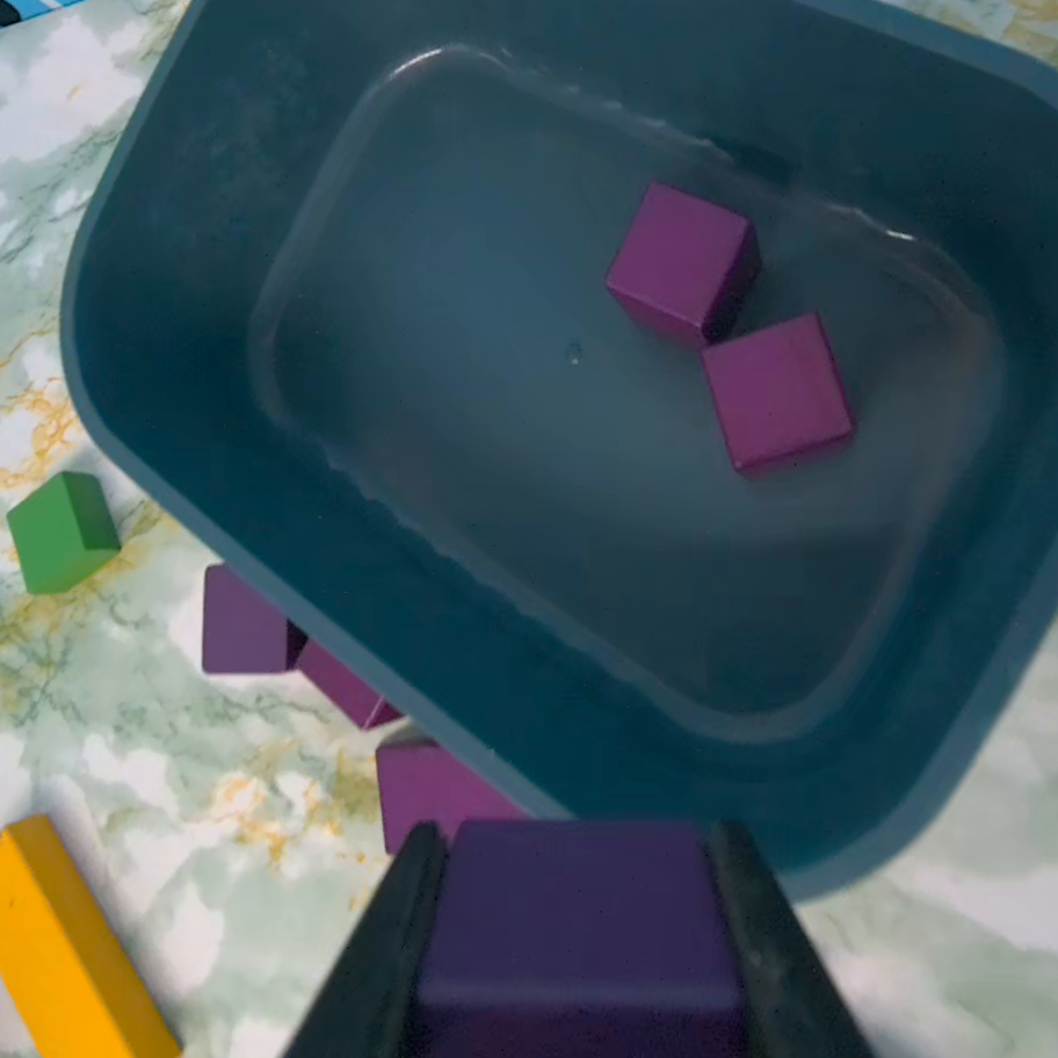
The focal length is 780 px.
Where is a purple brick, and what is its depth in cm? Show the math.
Pixel: (774, 377)
Edge pixels: (717, 415), (837, 376)
Size in pixels = √((837 - 717)² + (415 - 376)²) = 126 px
Physical size ≈ 2.8 cm
Depth = focal length × physical size / size in pixels = 780 × 2.8 / 126 = 17.3 cm
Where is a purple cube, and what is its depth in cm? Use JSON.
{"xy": [688, 261], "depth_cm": 19.6}
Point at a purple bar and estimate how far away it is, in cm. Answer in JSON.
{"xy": [426, 783], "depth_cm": 21.7}
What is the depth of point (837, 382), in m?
0.181
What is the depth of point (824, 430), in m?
0.180
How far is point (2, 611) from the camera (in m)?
0.285
